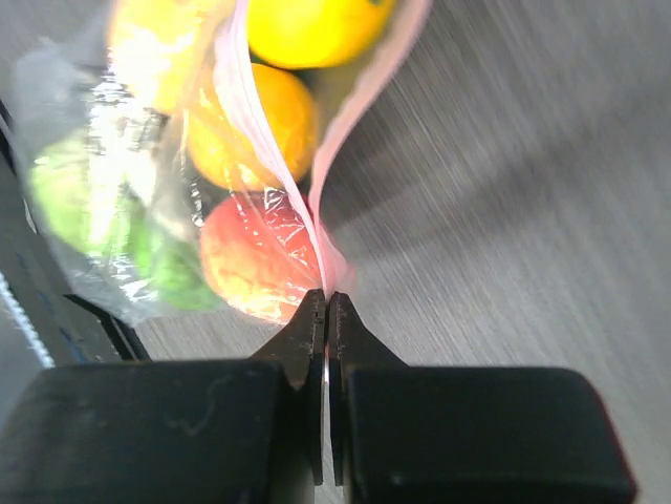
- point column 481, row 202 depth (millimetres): 255
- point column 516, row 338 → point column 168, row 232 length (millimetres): 233
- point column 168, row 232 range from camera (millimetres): 254
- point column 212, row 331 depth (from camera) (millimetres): 365
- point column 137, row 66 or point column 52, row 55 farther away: point column 52, row 55
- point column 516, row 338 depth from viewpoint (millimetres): 268
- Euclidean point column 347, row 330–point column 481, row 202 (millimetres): 182
